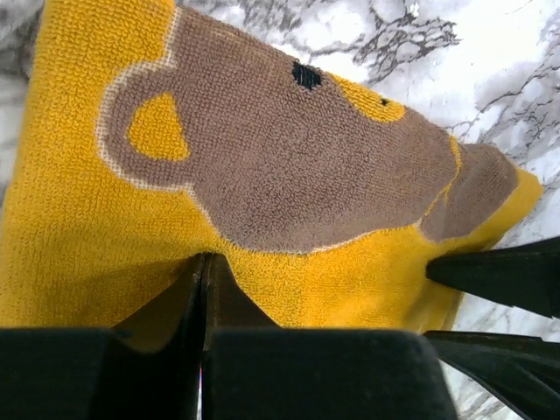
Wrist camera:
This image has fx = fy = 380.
Q: Tell me which way, left or right, the TCP should go for the yellow towel seen at [69, 210].
A: Left
